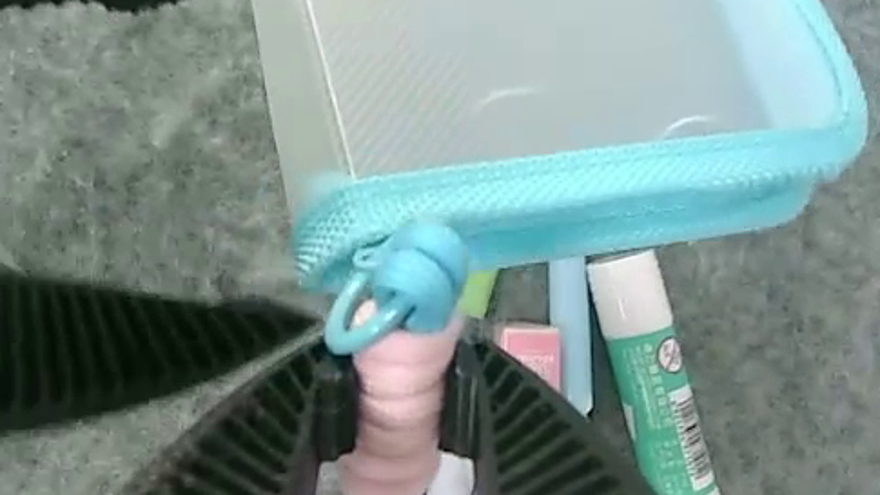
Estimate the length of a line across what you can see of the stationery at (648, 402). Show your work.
Physical size ≈ 1.9 cm
Endpoints: (625, 409), (691, 391)
Size in the image = √((691 - 625)² + (409 - 391)²) = 68 px
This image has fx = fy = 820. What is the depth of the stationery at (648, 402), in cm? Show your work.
Distance = focal length × physical size / size in the image = 820 × 1.9 / 68 = 22.9 cm
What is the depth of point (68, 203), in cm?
22.3
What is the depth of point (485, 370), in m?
0.125
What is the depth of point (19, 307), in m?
0.125
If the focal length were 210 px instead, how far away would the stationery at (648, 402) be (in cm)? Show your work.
Distance = focal length × physical size / size in the image = 210 × 1.9 / 68 = 5.9 cm
